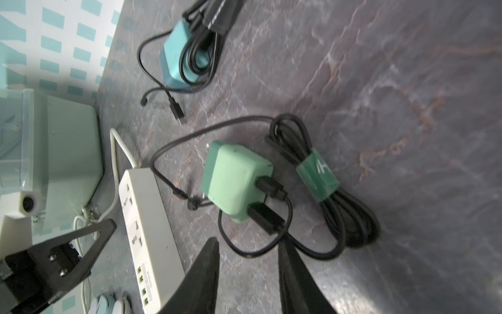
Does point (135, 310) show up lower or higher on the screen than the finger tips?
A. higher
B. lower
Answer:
B
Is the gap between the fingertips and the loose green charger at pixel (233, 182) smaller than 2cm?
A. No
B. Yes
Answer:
A
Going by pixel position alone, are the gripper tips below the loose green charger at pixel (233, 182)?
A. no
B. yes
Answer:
B
